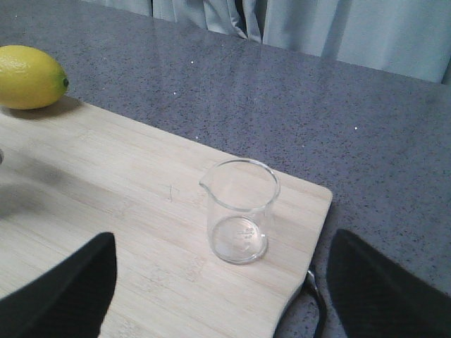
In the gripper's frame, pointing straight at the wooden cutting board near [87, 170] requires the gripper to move down.
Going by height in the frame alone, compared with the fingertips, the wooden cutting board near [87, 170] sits higher.
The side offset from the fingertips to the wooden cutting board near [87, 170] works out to 12 centimeters to the left.
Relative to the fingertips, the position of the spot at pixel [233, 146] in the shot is higher.
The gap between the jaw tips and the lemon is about 31 centimeters.
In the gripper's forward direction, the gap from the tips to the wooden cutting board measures 19 centimeters.
